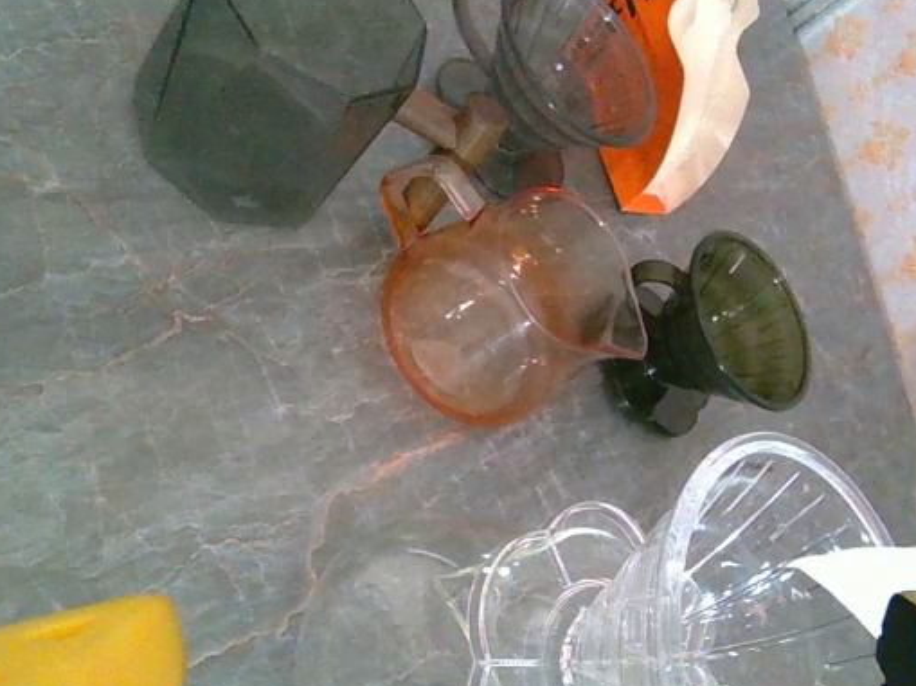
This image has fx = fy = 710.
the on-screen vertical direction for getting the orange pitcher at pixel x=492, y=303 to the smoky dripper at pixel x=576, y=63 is up
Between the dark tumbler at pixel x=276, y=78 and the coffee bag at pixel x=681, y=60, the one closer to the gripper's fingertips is the dark tumbler.
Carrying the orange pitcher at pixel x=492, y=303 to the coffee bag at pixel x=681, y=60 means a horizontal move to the right in the frame.
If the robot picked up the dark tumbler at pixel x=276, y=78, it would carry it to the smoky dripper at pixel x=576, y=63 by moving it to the right in the frame.
